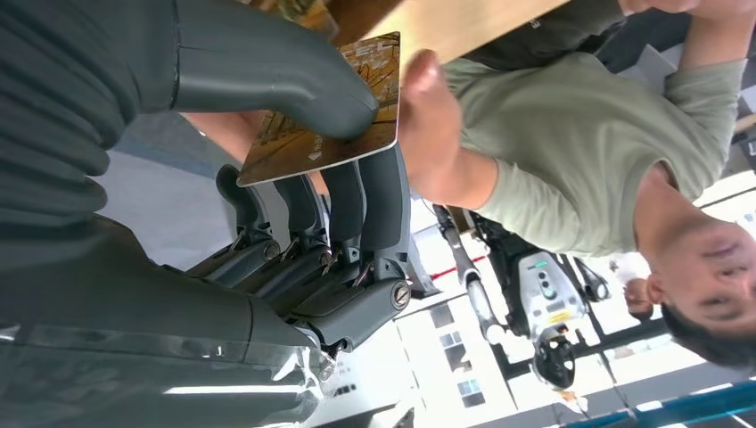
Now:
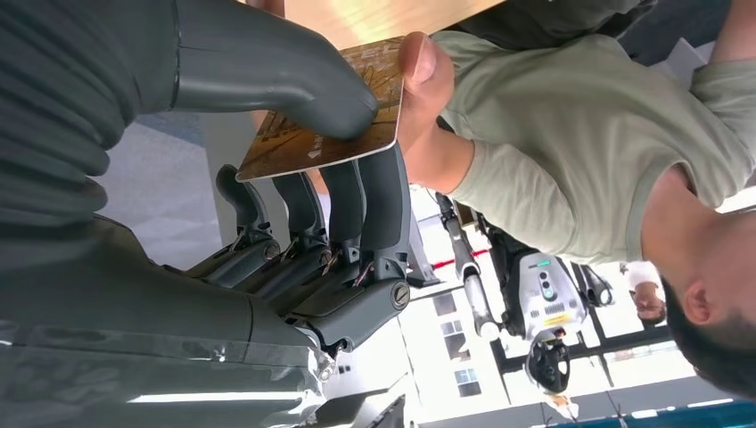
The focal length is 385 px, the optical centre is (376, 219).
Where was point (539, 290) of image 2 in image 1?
[540, 290]
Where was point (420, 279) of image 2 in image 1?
[420, 290]
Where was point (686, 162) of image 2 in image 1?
[666, 160]
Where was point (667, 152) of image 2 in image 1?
[649, 151]
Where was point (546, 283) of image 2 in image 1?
[545, 283]
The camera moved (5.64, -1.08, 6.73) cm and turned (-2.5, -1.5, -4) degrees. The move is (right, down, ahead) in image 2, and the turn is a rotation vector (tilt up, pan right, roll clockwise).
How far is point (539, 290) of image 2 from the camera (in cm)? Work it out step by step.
Same point in image 1: (540, 290)
Lens distortion: small
Corrected for the turn = (540, 290) rotated by (2.5, 1.5, 4) degrees = (546, 285)
Parallax in x = 546 - 539 = 7 px, too small to triangulate
Depth by eye: about 168.0 cm
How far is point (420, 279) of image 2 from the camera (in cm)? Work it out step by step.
Same point in image 1: (420, 290)
Lens distortion: small
Corrected for the turn = (420, 290) rotated by (2.5, 1.5, 4) degrees = (425, 276)
Parallax in x = 425 - 420 = 5 px, too small to triangulate
Depth by eye: about 325.3 cm
